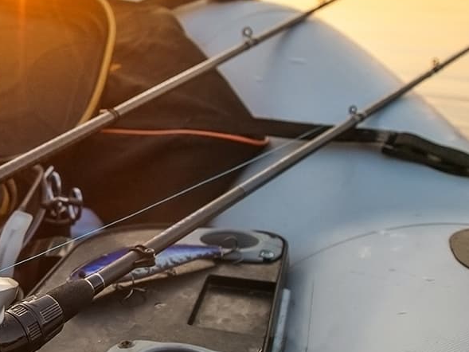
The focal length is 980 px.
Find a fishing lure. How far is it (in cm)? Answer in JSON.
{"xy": [160, 260], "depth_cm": 62.3}
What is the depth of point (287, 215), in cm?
77.0
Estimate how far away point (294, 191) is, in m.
0.797
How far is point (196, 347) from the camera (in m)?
0.528
